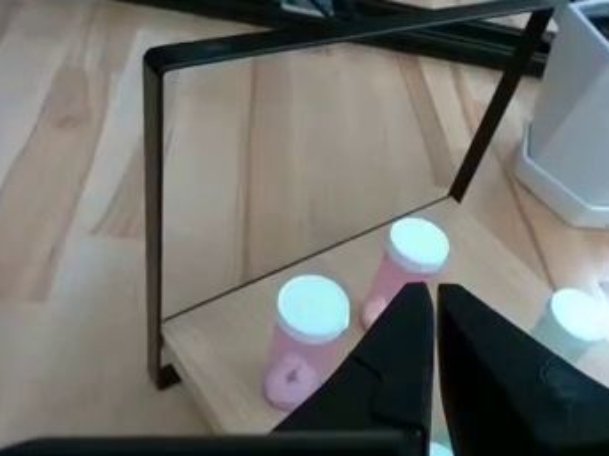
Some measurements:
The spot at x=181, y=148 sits 42 centimetres from the camera.
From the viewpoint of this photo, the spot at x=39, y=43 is 47 centimetres away.
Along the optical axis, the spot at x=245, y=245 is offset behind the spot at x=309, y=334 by 16 centimetres.
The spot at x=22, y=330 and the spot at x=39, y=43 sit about 26 centimetres from each other.
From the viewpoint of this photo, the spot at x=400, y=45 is 57 centimetres away.
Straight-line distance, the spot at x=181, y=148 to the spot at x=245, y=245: 10 centimetres.
